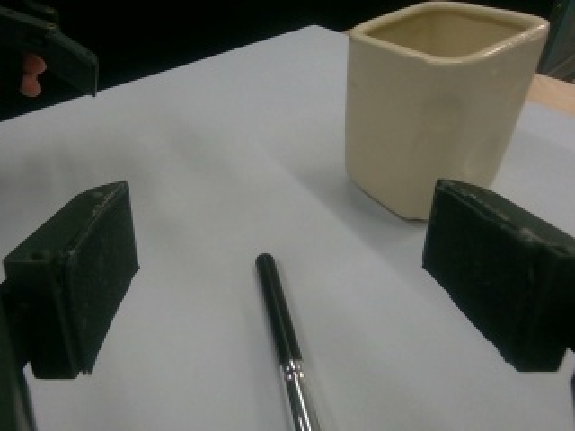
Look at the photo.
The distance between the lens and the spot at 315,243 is 256 millimeters.
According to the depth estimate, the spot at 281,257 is 248 millimeters from the camera.
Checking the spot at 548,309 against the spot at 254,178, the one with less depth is the spot at 548,309.
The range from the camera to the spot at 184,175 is 321 millimeters.
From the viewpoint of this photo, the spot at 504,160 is 308 millimeters away.
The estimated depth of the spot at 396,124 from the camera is 226 millimeters.
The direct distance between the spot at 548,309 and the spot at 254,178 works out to 250 millimeters.
